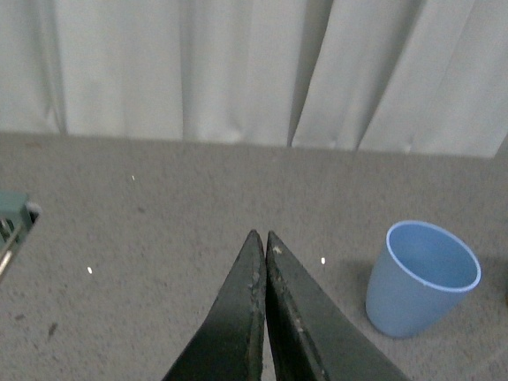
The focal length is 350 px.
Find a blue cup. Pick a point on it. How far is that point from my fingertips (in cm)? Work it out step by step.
Where the fingertips would meet: pixel (255, 248), depth ≈ 10.2 cm
Blue cup: pixel (426, 270), depth ≈ 35.7 cm
Forward = object depth - fingertip depth = 35.7 - 10.2 = 25.5 cm
Right of the fingertips ≈ 19.7 cm
Down from the fingertips ≈ 7.6 cm
Total distance = √(forward² + right² + down²) = √(25.5² + 19.7² + 7.6²) = 33.1 cm
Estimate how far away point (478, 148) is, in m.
0.661
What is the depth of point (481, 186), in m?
0.590
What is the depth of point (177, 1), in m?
0.502
